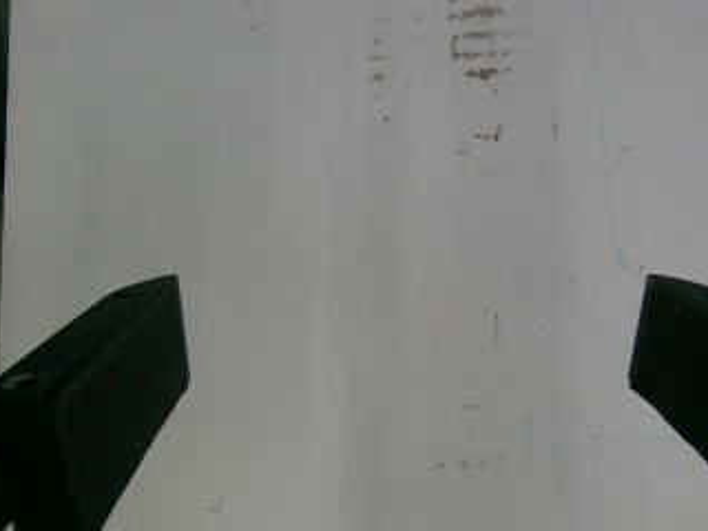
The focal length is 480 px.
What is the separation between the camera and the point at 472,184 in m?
0.24

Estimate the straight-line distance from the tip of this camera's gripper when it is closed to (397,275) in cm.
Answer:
12.5

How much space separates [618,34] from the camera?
25.2cm

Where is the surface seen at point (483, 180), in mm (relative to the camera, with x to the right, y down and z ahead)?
(66, -43, 242)

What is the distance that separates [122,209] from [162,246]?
27 mm

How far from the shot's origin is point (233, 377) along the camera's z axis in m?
0.23

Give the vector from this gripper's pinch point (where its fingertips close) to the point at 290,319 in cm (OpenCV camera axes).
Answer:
(-4.1, 2.0, 12.1)

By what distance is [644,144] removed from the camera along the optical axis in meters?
0.25

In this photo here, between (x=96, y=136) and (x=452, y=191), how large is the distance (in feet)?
0.59

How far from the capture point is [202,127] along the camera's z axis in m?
0.24

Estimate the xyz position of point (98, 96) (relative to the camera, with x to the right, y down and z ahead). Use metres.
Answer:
(-0.127, -0.084, 0.241)

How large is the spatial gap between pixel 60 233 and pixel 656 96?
311 mm

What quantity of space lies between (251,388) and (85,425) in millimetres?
169

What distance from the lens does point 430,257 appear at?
0.24 meters

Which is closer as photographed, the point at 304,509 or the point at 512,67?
the point at 304,509

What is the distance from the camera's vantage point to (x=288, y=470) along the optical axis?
0.23m

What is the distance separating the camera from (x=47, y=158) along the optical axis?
23.7 centimetres

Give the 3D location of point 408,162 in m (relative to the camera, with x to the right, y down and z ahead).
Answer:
(0.027, -0.052, 0.242)

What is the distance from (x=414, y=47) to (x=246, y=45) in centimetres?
8.6

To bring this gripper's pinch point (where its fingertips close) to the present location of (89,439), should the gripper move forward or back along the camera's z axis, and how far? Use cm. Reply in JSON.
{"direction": "back", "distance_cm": 4.7}

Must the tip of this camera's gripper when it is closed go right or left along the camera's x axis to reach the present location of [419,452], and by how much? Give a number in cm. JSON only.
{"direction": "right", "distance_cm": 2.0}

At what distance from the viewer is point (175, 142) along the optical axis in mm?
239

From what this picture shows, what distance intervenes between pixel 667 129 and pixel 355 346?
0.651 ft
